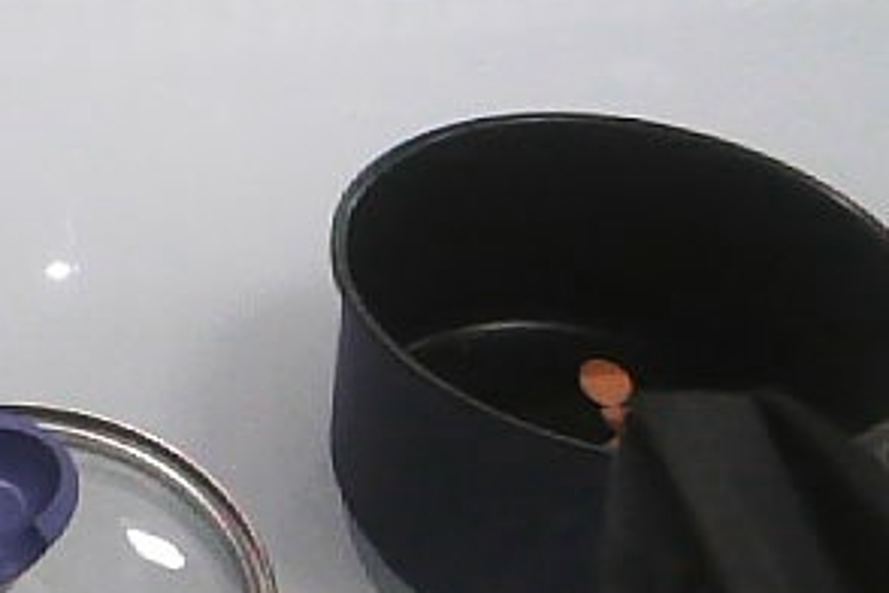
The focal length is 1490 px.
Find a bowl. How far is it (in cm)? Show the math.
Pixel: (542, 243)
Edges: (357, 528), (799, 170)
Size in the image = sqrt((799 - 357)^2 + (528 - 170)^2) = 569 px
Physical size: about 18.0 cm
Depth = focal length * physical size / size in the image = 1490 * 18.0 / 569 = 47.1 cm
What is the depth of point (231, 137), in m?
0.662
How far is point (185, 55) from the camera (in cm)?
72.8
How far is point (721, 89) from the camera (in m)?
0.720
